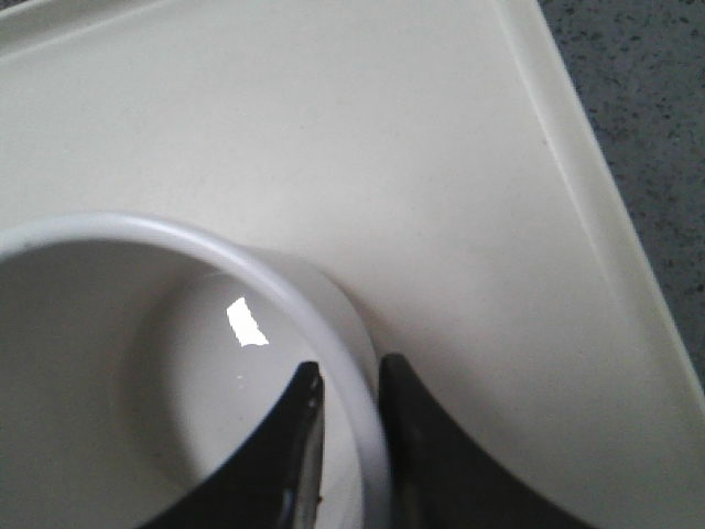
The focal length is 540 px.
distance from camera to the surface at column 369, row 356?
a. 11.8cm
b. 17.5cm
b. 17.5cm
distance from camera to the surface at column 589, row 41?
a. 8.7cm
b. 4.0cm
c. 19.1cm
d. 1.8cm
c. 19.1cm
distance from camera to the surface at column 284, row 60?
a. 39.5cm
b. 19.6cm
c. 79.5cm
b. 19.6cm
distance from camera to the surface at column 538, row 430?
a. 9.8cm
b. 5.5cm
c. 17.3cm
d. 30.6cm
c. 17.3cm
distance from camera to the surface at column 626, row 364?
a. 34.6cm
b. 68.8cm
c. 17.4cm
c. 17.4cm
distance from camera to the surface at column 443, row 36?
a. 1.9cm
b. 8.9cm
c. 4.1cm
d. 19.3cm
d. 19.3cm
